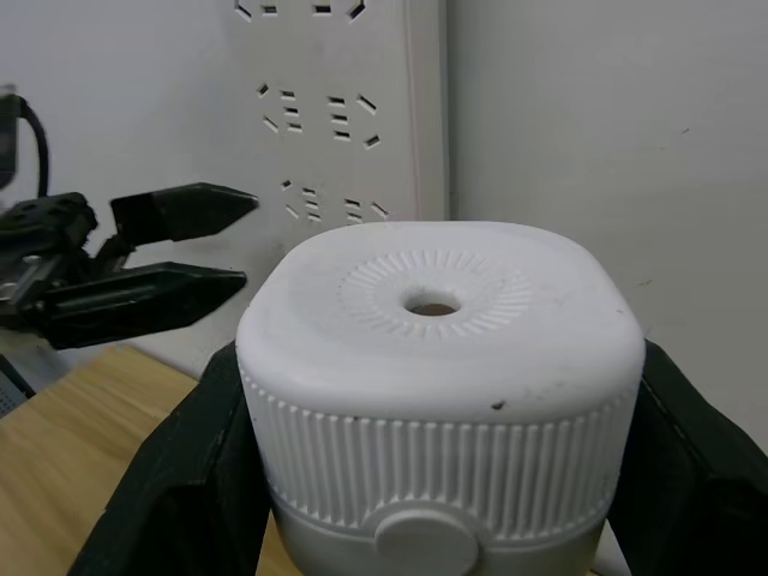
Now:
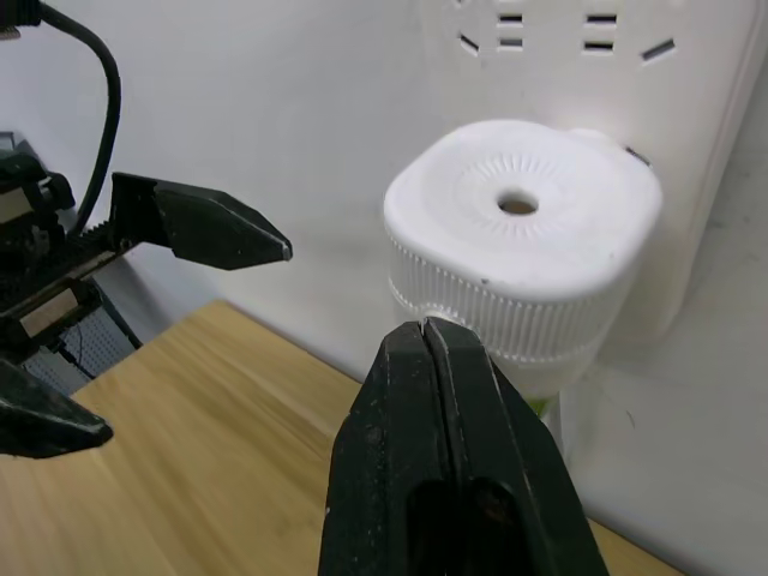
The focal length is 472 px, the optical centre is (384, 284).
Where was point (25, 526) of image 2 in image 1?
out of view
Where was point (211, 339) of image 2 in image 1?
[112, 381]
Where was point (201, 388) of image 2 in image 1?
[99, 429]
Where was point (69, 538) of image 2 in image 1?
out of view
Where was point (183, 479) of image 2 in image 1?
[75, 520]
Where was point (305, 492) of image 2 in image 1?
hidden
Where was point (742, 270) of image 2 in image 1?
hidden
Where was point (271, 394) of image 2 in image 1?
hidden
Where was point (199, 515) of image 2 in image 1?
hidden
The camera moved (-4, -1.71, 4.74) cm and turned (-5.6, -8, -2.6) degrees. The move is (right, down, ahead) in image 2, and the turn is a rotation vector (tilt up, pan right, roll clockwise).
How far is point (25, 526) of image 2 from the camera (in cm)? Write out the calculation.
In image 1: out of view, so can't triangulate
Depth ≈ 39.3 cm
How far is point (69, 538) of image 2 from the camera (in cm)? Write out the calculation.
In image 1: out of view, so can't triangulate
Depth ≈ 37.6 cm
